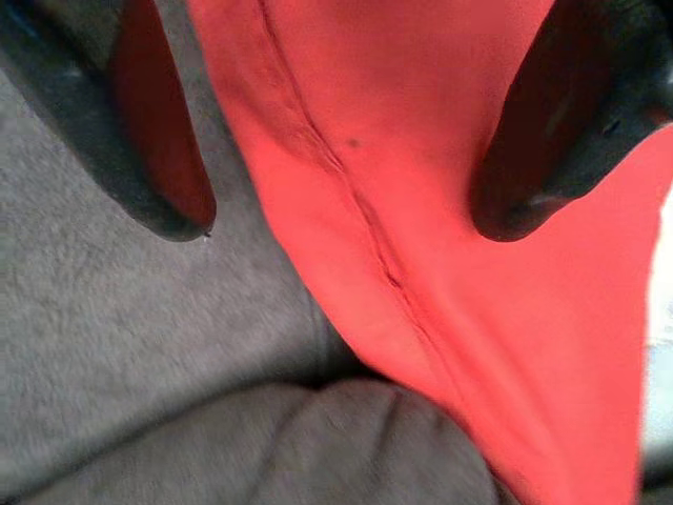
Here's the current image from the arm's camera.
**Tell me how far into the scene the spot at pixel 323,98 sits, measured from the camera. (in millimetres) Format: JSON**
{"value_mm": 100}

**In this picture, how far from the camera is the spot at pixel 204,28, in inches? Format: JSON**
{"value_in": 3.9}

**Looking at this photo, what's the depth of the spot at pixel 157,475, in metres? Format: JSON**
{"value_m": 0.119}

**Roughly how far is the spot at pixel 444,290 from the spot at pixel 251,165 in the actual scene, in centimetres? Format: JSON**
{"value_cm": 6.0}

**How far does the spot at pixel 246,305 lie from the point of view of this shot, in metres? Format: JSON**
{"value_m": 0.143}

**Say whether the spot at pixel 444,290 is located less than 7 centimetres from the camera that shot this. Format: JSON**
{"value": false}

